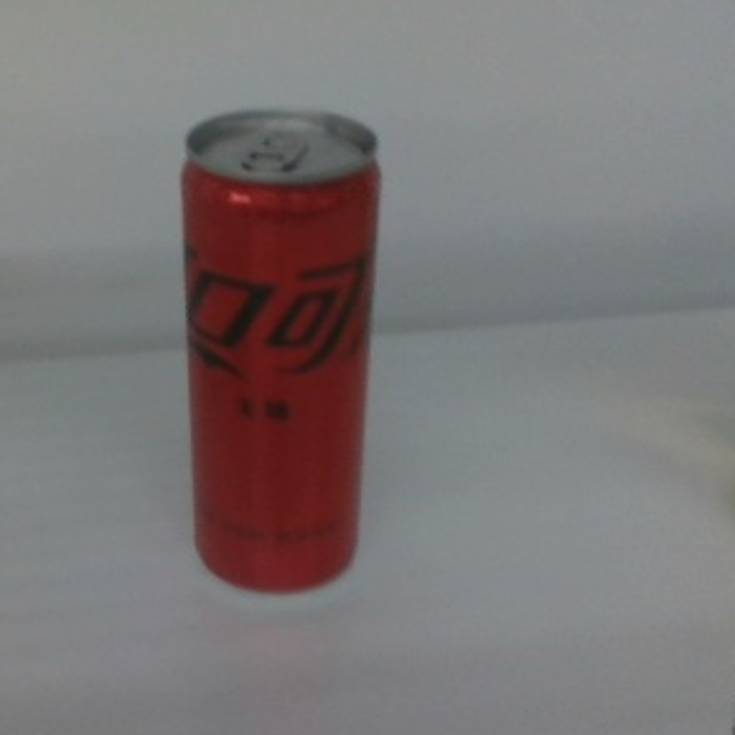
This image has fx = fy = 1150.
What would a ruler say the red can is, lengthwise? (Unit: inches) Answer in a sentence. The span of the red can along its longest direction is 5.8 in.
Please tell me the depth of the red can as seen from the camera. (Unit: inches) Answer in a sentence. Looking through the camera, the red can is about 12.7 in away.
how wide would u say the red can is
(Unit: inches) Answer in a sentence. The width of the red can is 2.0 in.
